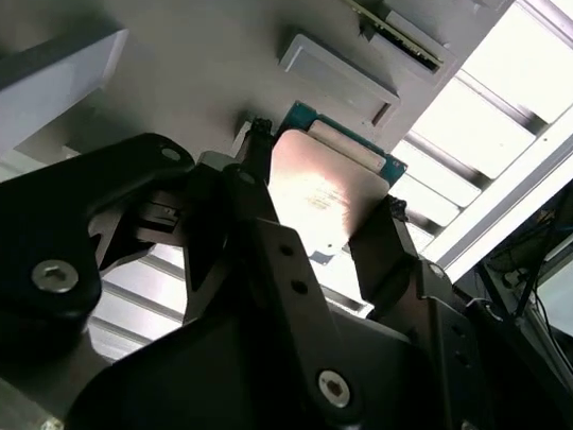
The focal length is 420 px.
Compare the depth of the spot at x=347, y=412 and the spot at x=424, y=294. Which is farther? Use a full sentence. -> Of the spot at x=347, y=412 and the spot at x=424, y=294, the one farther from the camera is the spot at x=424, y=294.
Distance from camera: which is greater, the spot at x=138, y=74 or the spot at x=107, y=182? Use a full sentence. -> Ranking the spot at x=138, y=74 and the spot at x=107, y=182 by depth, the farther comes out as the spot at x=138, y=74.
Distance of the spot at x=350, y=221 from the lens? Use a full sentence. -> The spot at x=350, y=221 is at a depth of 5.9 inches.
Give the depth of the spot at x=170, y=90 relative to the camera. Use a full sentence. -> The picture puts the spot at x=170, y=90 at a depth of 8.2 inches.
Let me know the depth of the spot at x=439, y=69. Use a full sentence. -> The spot at x=439, y=69 appears at a camera distance of 6.8 inches.
